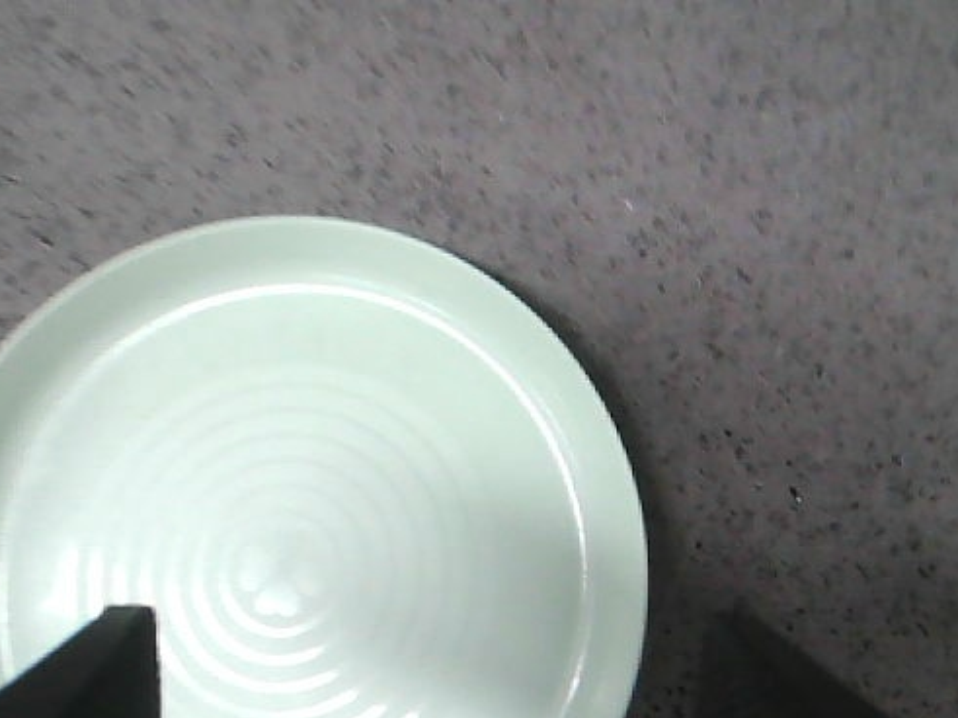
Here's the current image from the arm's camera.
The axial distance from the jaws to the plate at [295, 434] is 14.1 cm.
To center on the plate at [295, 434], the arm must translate left.
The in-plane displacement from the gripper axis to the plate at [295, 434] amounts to 3.6 cm left and 2.1 cm down.
